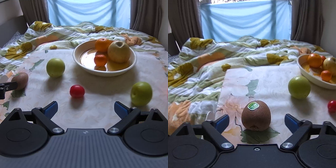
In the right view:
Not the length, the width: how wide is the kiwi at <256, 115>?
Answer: Roughly 0.051 m
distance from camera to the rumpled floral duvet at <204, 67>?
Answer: Roughly 0.669 m
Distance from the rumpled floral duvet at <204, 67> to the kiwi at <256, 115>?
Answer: Roughly 0.669 m
